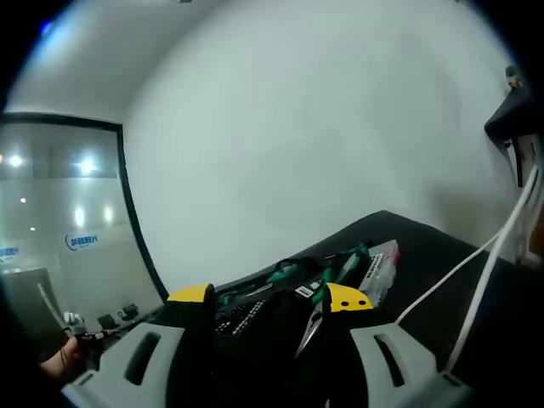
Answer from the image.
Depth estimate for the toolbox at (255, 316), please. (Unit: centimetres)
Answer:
Roughly 18 cm.
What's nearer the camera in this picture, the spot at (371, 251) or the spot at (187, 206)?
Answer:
The spot at (371, 251).
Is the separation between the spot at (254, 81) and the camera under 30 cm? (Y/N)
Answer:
N.
